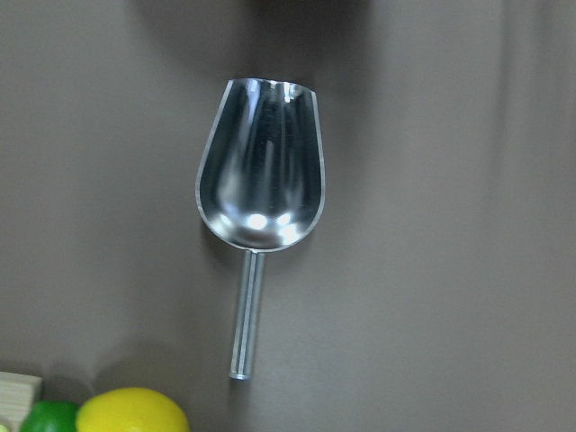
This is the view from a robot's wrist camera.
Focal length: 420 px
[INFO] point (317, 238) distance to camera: 0.366 m
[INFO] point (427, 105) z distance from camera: 0.365 m
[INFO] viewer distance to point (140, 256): 0.362 m
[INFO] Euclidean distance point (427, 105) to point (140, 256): 0.283 m
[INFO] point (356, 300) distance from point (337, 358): 0.055 m
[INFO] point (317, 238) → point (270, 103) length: 0.122 m
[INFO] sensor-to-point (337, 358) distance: 0.369 m
